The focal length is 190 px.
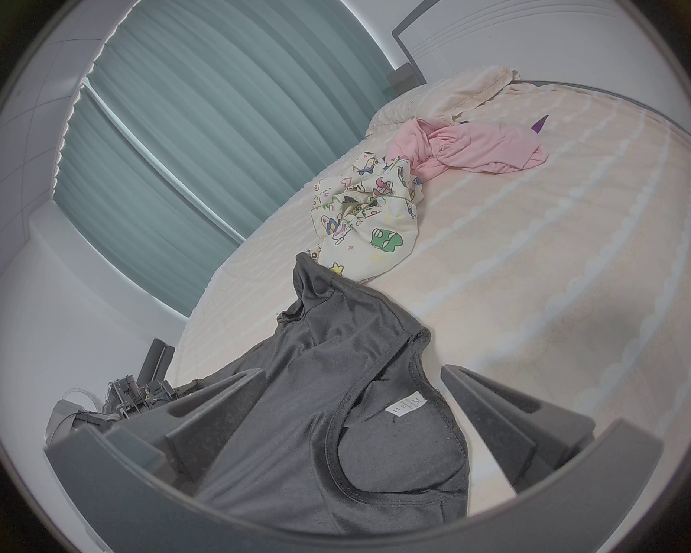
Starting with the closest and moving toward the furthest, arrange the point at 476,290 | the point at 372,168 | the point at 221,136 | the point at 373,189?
the point at 476,290 < the point at 373,189 < the point at 372,168 < the point at 221,136

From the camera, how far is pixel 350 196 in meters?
0.323

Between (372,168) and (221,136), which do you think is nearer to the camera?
(372,168)

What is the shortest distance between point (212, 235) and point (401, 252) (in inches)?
72.82

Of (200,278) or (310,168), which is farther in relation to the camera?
(200,278)

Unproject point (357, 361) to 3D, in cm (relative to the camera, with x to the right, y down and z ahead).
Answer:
(1.3, 9.2, 20.0)

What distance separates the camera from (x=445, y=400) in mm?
129

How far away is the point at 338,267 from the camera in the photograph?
0.264m

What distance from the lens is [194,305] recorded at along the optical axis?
2.046m

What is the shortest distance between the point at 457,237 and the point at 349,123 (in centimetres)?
142.6

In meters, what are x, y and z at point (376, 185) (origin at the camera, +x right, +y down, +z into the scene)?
(0.047, -0.139, 0.276)

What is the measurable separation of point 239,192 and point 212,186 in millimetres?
234

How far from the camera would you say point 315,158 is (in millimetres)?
1296

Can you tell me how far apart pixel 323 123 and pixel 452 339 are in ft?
5.018

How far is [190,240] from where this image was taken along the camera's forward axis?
1.519 meters

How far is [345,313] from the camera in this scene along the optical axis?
25.0 cm

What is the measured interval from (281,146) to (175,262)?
161.2 cm

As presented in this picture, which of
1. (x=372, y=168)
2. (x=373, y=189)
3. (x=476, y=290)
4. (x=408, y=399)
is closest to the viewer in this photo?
(x=408, y=399)

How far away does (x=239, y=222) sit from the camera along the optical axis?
59.46 inches

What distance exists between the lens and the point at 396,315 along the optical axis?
7.82 inches

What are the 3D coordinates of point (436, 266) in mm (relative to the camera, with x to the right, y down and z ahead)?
(107, -11, 214)

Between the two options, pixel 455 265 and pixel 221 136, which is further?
pixel 221 136

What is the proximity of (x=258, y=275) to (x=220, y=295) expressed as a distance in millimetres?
375
